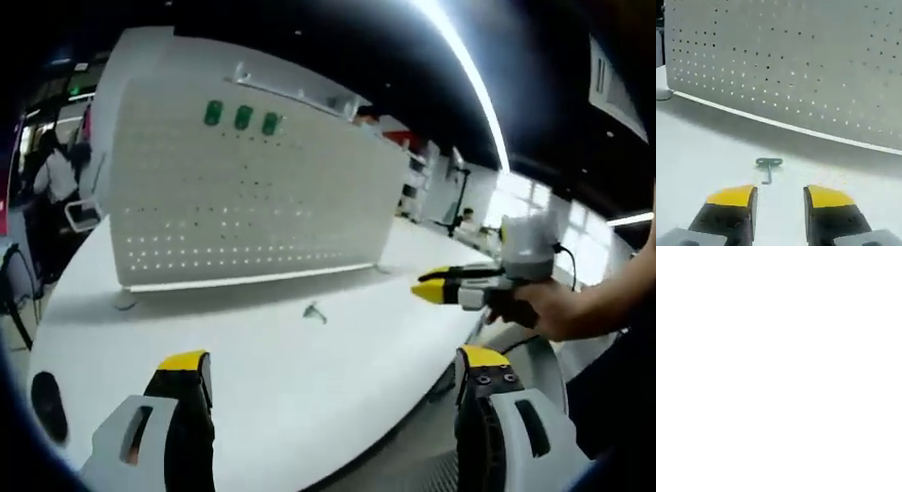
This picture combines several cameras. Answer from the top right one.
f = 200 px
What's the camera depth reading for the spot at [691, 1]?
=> Around 34.0 cm.
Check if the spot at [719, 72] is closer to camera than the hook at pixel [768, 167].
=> Nope.
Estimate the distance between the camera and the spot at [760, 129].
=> Around 42.0 cm.
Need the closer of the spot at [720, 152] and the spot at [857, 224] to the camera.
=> The spot at [857, 224].
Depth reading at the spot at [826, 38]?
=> Around 31.4 cm.
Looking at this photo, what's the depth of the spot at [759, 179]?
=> Around 30.6 cm.
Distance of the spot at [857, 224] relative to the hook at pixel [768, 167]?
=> Around 27.0 cm.
